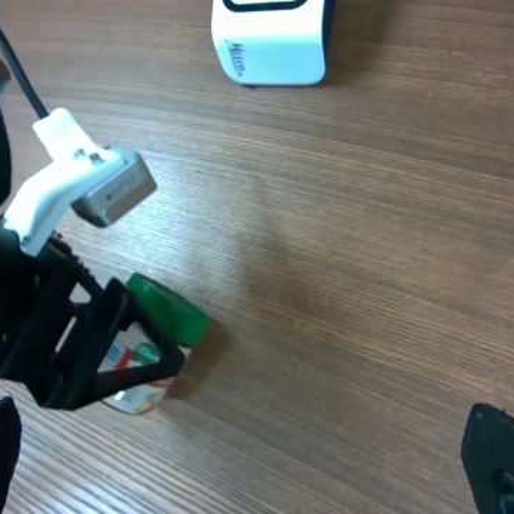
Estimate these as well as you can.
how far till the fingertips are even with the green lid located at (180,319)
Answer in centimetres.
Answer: 19.8cm
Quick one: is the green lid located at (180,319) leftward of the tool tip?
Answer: yes
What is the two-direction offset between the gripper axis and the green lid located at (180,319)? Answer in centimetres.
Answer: left 4.3cm, down 9.9cm
